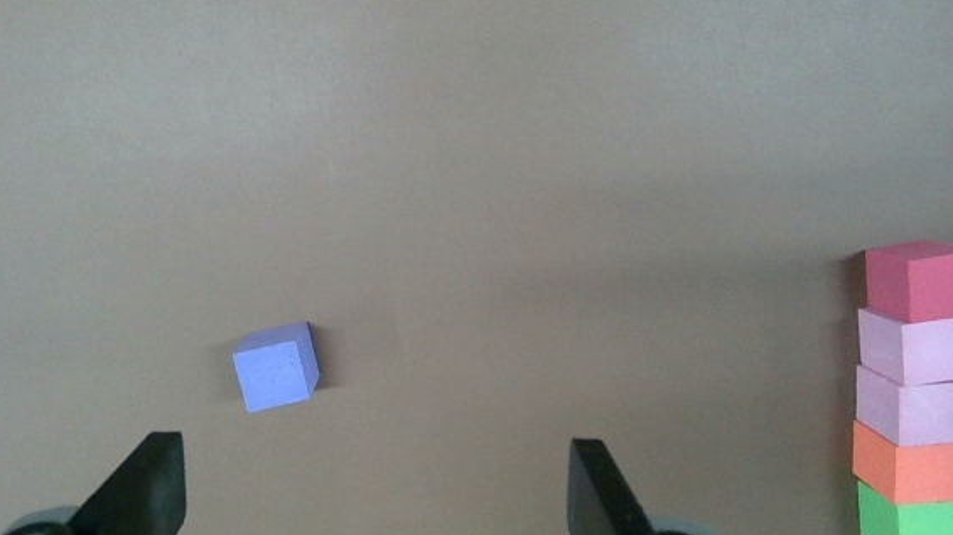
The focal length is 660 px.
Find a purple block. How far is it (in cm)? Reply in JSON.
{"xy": [275, 367], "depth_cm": 60.8}
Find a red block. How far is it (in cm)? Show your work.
Location: (911, 277)
Endpoints: (908, 243), (908, 323)
Size in the image = 323 − 243 = 80 px
Actual size ≈ 7.7 cm
Depth = focal length × actual size / size in the image = 660 × 7.7 / 80 = 63.5 cm
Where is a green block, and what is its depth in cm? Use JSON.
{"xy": [906, 524], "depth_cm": 62.3}
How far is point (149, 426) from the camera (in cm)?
68.1
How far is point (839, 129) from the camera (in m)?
0.626
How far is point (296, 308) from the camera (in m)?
0.660
